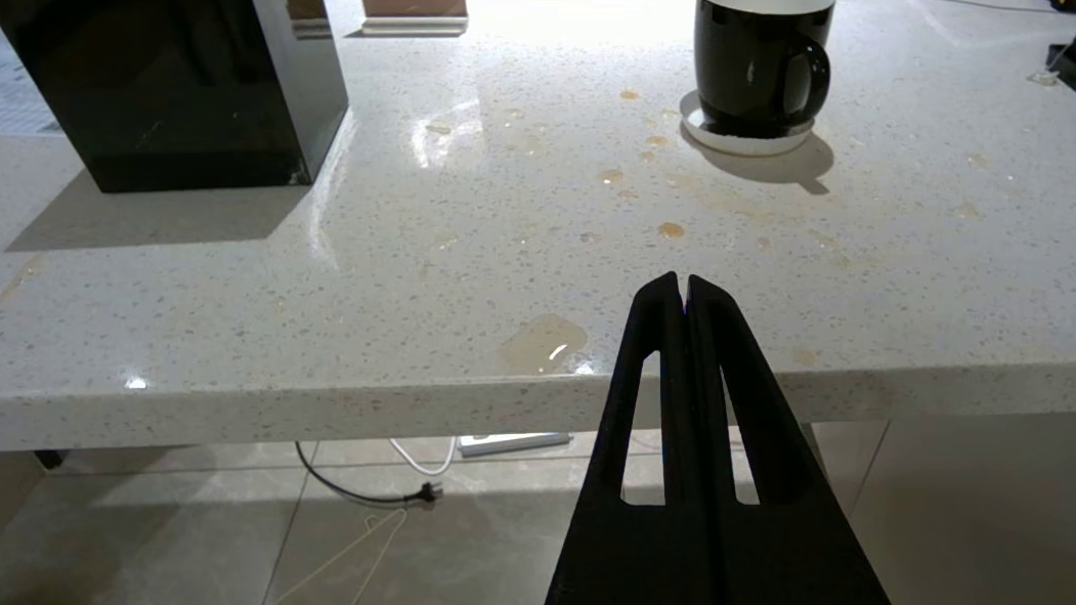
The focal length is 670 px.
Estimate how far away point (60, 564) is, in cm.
115.2
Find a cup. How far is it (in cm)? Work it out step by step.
Pixel: (763, 10)
Edge pixels: (694, 51), (827, 59)
Size in pixels = sqrt((827 - 694)**2 + (59 - 51)**2) = 133 px
True size ~ 9.0 cm
Distance from the camera = focal length * true size / size in pixels = 670 * 9.0 / 133 = 45.3 cm
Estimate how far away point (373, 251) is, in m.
0.39
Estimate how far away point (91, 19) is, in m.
0.35
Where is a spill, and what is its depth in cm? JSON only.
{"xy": [549, 341], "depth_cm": 33.5}
